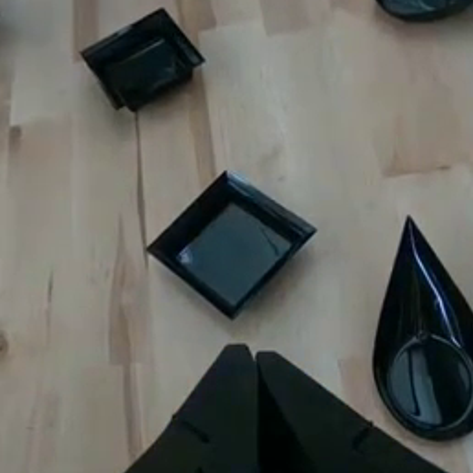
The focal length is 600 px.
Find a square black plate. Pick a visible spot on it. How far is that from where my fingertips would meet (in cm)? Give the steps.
Where the fingertips would meet: pixel (261, 375), depth ≈ 11.0 cm
Square black plate: pixel (231, 239), depth ≈ 30.7 cm
Ahead = object depth − fingertip depth = 30.7 − 11.0 = 19.7 cm
Right of the fingertips ≈ 0.3 cm
Down from the fingertips ≈ -3.6 cm
Total distance = √(ahead² + right² + down²) = √(19.7² + 0.3² + (-3.6)²) = 20.0 cm
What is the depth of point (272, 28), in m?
0.378
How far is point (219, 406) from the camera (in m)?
0.080
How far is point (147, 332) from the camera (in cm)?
30.2
